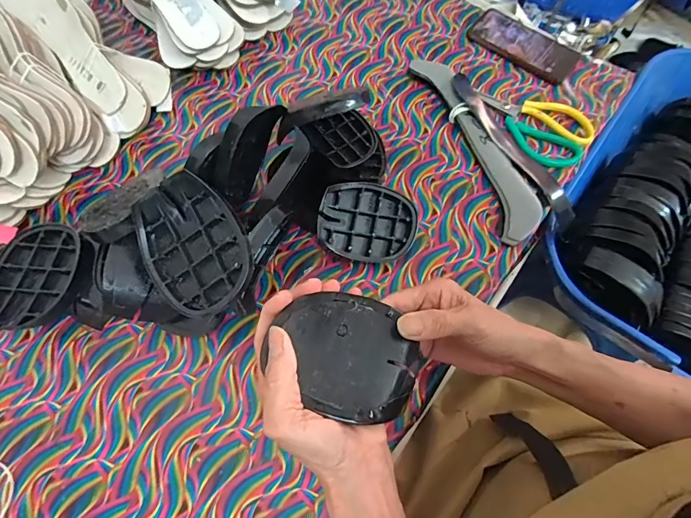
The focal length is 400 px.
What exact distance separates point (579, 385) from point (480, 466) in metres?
0.144

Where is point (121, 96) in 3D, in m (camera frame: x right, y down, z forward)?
(-0.286, -0.207, 0.512)

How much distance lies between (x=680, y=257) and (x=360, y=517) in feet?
2.218

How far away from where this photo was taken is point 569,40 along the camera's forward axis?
1.564 metres

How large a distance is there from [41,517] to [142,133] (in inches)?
17.21

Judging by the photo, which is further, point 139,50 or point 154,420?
point 139,50

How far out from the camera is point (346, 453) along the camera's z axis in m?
0.264

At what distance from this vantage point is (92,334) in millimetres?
426

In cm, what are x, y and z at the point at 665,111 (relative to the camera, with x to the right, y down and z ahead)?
(60.1, -27.7, 75.2)

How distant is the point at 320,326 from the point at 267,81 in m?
0.430

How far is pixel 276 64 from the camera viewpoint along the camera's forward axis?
1.968ft

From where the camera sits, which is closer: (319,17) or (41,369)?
(41,369)

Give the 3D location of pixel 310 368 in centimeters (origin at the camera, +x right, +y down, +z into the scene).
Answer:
(-2.5, 7.8, 28.4)

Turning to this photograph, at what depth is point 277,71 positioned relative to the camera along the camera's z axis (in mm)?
594

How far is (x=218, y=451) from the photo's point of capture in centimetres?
38.0

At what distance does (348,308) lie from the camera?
310 mm

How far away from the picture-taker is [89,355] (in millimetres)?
417

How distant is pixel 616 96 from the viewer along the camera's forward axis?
0.608 m

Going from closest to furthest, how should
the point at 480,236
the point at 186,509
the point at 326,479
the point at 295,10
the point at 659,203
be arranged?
1. the point at 326,479
2. the point at 186,509
3. the point at 480,236
4. the point at 659,203
5. the point at 295,10

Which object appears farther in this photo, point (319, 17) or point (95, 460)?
point (319, 17)

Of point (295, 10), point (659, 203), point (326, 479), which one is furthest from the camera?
point (295, 10)

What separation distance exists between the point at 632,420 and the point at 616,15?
183.3cm

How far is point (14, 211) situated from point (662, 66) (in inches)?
41.19
